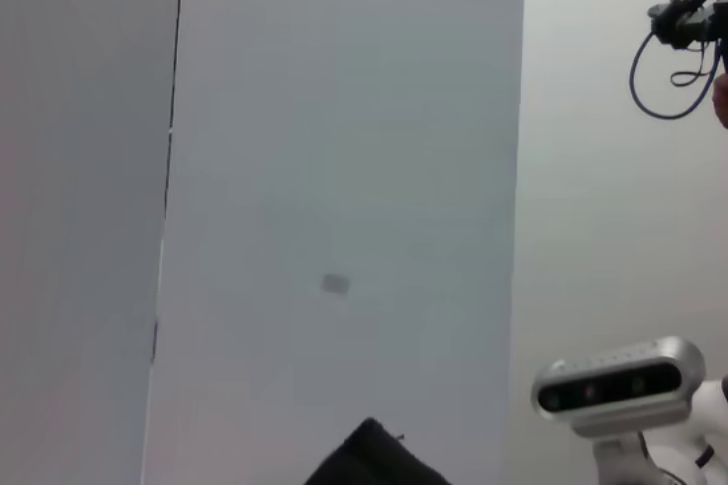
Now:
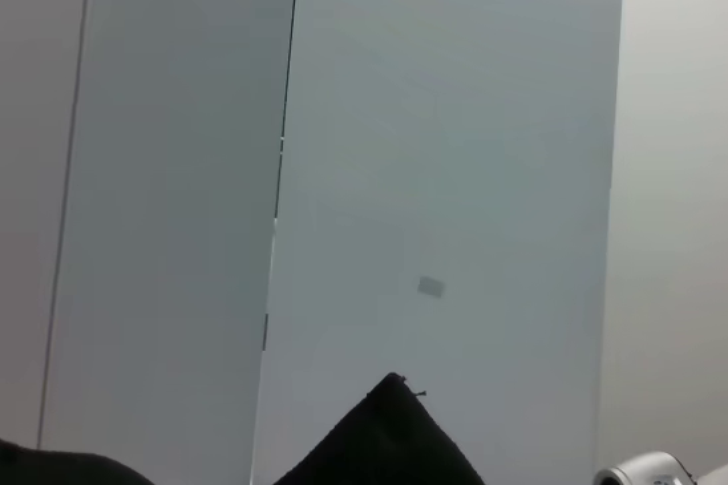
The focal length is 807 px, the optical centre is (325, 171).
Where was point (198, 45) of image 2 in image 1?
[71, 21]
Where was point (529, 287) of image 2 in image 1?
[437, 282]
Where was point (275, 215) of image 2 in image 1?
[164, 214]
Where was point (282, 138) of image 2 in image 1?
[170, 130]
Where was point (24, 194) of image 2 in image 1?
out of view
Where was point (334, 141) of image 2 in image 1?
[228, 131]
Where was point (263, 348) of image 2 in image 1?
[153, 361]
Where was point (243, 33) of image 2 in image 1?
[124, 10]
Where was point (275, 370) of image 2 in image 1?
[167, 383]
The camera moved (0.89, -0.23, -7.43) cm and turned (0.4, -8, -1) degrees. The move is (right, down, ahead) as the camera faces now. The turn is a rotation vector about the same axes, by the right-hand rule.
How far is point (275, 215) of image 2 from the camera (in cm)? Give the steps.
Same point in image 1: (164, 214)
Lens distortion: small
Corrected for the turn = (164, 214) rotated by (-0.4, 8, 1) degrees = (278, 217)
Shift in x = 278 - 275 = 3 px, too small to triangulate
Depth: about 99.4 cm
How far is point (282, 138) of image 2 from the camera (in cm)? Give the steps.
Same point in image 1: (170, 130)
Lens distortion: small
Corrected for the turn = (170, 130) rotated by (-0.4, 8, 1) degrees = (285, 135)
Shift in x = 285 - 282 = 3 px, too small to triangulate
Depth: about 99.5 cm
